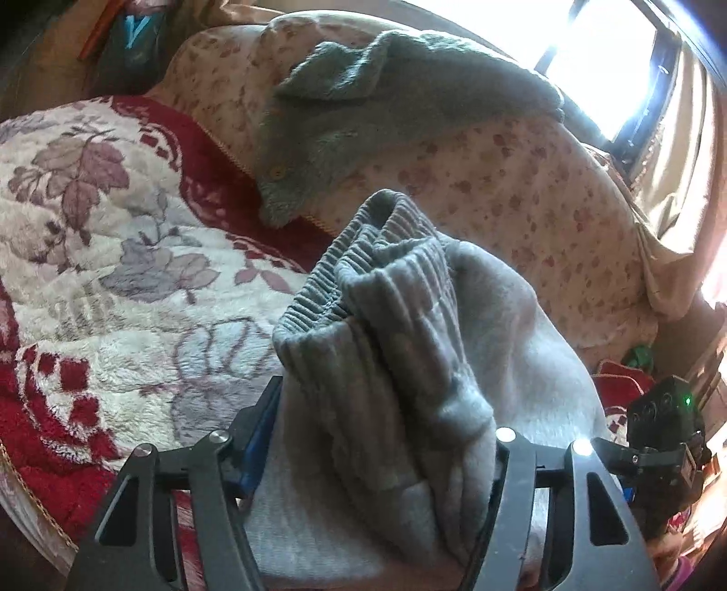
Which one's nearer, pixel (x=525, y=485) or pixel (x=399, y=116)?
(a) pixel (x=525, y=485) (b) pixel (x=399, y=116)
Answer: (a) pixel (x=525, y=485)
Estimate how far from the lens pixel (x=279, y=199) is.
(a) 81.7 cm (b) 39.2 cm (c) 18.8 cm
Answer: (b) 39.2 cm
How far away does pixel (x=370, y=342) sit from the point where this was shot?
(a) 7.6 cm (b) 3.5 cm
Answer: (a) 7.6 cm
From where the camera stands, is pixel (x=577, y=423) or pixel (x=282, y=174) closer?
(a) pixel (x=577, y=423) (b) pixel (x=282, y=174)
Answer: (a) pixel (x=577, y=423)
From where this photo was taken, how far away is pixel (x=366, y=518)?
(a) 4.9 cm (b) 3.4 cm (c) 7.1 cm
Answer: (c) 7.1 cm
